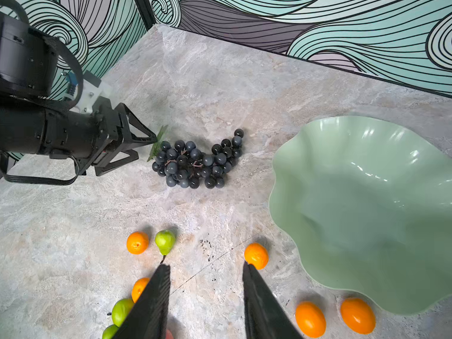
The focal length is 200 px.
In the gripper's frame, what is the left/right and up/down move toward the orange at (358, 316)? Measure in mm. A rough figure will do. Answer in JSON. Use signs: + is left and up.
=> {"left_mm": -175, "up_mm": -162}
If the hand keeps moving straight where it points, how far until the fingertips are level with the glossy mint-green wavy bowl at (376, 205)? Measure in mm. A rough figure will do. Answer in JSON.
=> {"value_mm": 171}
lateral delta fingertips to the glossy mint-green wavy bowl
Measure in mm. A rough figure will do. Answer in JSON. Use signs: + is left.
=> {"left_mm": -255}
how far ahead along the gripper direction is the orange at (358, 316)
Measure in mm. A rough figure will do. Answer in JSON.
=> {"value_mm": 65}
